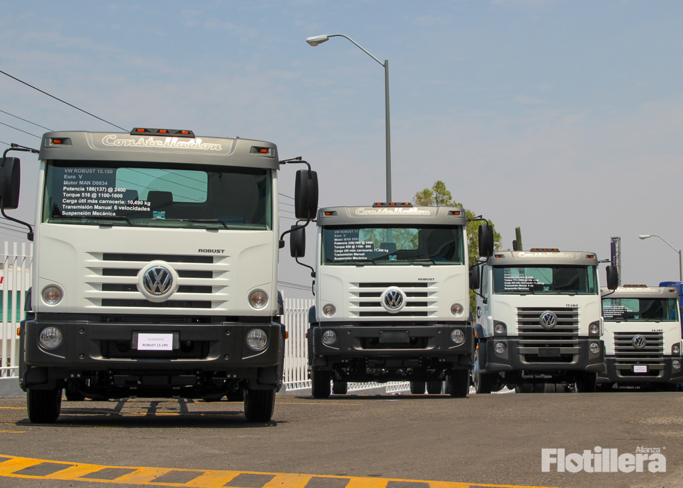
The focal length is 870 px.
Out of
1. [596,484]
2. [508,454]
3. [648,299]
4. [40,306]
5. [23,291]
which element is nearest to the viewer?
[596,484]

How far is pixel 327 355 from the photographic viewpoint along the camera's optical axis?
13859 millimetres

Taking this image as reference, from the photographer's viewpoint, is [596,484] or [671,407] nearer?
[596,484]

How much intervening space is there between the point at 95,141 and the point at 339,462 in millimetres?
4219

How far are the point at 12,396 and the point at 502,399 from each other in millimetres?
8269

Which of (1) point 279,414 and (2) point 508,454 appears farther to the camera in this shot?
(1) point 279,414

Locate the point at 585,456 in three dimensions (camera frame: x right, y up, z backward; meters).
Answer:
(1.95, -1.70, -6.96)

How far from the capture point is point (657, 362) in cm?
2064

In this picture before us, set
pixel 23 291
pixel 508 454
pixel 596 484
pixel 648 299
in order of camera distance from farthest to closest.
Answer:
pixel 648 299 > pixel 23 291 > pixel 508 454 > pixel 596 484

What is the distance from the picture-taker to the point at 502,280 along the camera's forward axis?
17359mm

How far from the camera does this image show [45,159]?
28.6ft

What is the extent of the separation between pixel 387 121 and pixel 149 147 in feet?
45.1

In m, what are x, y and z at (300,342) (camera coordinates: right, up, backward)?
(-0.98, -2.34, -20.80)

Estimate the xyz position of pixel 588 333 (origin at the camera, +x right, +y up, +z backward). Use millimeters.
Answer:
(4842, -1751, -17047)

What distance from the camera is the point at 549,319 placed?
17031mm

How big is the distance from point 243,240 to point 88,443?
94.6 inches

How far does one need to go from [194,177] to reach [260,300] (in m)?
1.43

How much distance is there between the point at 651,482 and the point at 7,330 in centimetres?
1125

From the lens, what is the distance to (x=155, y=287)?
845 centimetres

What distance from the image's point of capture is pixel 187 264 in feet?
27.9

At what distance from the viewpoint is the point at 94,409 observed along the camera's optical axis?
469 inches

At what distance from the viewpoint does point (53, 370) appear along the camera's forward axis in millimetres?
8727

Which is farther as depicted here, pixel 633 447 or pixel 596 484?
pixel 633 447
